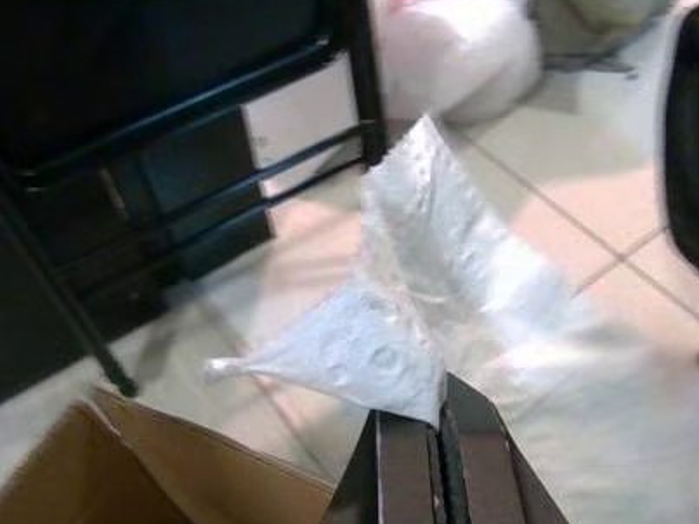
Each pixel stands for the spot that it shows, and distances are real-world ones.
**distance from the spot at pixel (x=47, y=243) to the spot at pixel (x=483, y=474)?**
79.4 cm

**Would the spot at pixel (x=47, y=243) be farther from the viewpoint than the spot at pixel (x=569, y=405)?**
yep

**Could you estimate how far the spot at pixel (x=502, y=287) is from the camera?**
13.5 cm

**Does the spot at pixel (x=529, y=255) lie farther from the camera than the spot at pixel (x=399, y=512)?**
yep

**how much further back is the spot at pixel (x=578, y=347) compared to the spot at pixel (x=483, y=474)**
5.7 cm

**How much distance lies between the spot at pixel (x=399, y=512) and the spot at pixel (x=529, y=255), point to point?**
8.4 cm

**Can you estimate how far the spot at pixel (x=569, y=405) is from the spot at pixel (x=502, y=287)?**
2.5 cm

